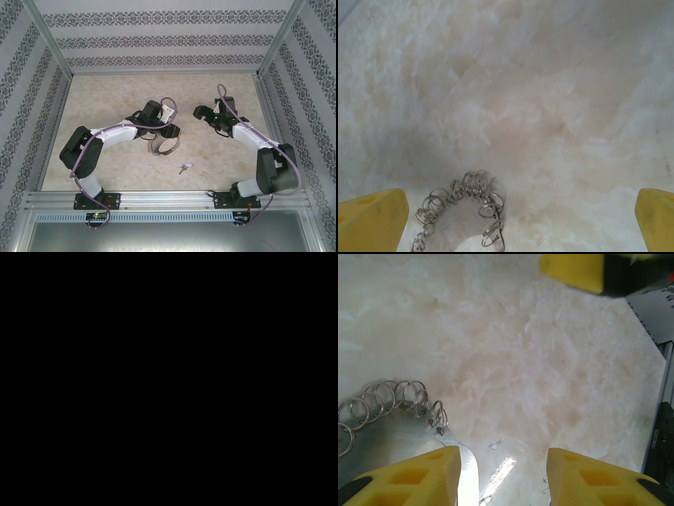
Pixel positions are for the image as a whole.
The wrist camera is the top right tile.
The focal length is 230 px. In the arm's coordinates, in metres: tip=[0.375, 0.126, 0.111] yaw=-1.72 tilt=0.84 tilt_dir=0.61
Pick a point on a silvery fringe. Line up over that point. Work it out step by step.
Silvery fringe: pixel (467, 193)
Spot straight below the gripper: (603, 172)
Error right in the picture ≈ -0.149 m
Error up in the picture ≈ -0.033 m
Picture right, in the arm's axes = (cos(yaw), sin(yaw)) = (cos(-1.72), sin(-1.72)) = (-0.149, -0.989)
Picture up, in the arm's axes = (-sin(yaw), cos(yaw)) = (0.989, -0.149)
Move = error right · picture right + error up · picture up = -0.149 · (-0.149, -0.989) + (-0.033) · (0.989, -0.149) = (-0.010, 0.152) m
Target = tip + move = (0.375, 0.126) + (-0.010, 0.152) = (0.365, 0.278) m
Distance to move = √((-0.010)² + 0.152²) = 0.152 m
Lined up already (within 0.02 m)? 0.152 ≥ 0.02, so no
